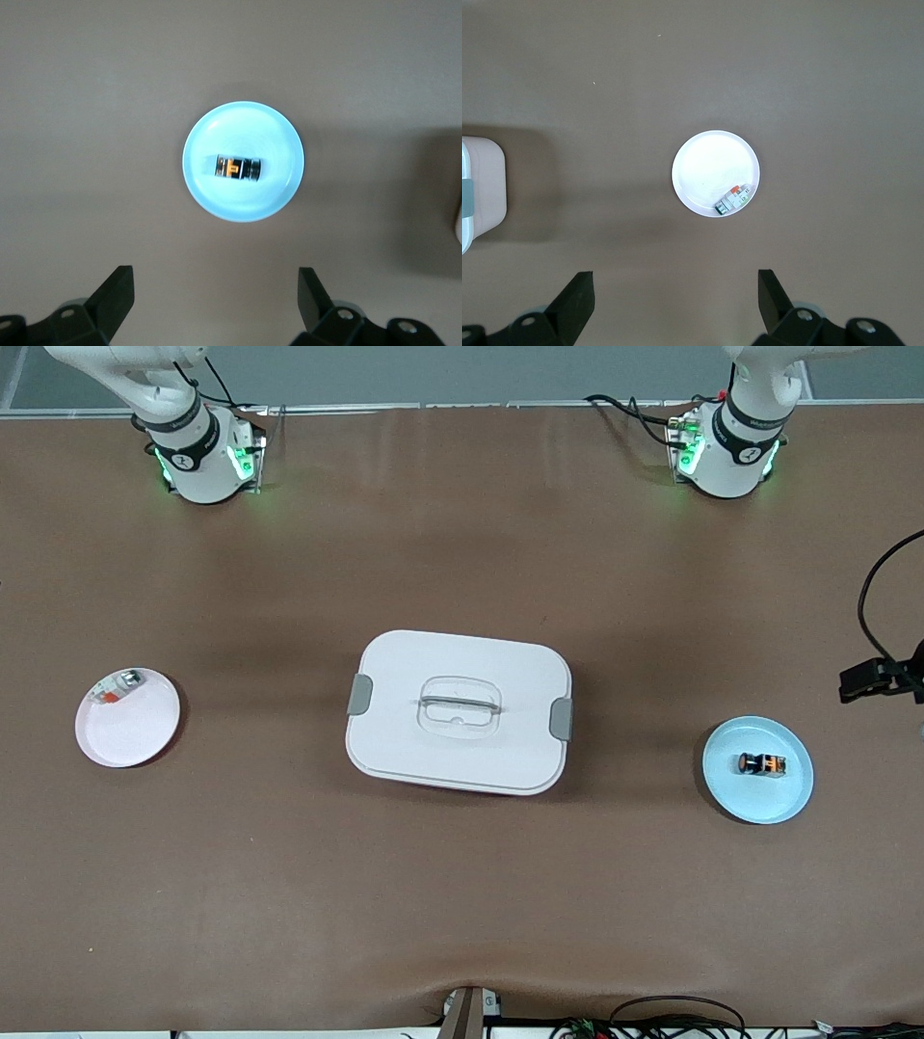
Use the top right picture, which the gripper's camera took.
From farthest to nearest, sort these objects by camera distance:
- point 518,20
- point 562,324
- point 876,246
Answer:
1. point 876,246
2. point 518,20
3. point 562,324

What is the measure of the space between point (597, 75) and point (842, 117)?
1.710ft

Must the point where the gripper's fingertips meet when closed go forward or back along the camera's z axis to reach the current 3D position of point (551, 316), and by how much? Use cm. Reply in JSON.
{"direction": "back", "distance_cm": 5.1}

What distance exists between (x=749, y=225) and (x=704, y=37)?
1.343 ft

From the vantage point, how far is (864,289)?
63.0cm

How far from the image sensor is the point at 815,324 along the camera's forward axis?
0.325 feet

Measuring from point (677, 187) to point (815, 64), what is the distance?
1.264 feet

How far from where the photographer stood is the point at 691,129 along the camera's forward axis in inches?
23.37

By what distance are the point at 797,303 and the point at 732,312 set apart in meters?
0.15

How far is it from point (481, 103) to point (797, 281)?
31.19 inches

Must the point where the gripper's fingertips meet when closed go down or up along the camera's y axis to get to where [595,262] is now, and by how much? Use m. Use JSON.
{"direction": "down", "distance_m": 0.140}

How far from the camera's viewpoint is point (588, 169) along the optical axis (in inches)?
23.80

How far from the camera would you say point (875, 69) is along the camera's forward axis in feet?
1.89

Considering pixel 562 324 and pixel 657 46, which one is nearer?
pixel 562 324

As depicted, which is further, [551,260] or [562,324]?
[551,260]

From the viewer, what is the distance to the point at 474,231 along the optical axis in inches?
19.33

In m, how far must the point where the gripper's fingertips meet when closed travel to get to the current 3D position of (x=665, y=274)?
0.50

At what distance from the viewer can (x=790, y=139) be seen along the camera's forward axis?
0.59 metres

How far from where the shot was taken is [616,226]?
618 mm

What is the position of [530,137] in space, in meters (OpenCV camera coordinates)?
(-0.354, -0.078, 0.598)

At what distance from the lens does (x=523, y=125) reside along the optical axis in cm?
59.5

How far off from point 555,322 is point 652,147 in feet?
1.65

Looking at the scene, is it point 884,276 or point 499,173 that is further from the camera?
point 884,276

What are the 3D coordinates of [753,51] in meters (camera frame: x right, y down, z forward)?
(0.121, -0.253, 0.573)

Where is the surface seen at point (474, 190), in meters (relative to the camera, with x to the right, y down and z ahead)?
(-0.384, 0.029, 0.482)

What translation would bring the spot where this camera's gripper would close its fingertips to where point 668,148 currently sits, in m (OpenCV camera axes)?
(-0.044, -0.116, 0.435)

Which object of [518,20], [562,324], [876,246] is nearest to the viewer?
[562,324]
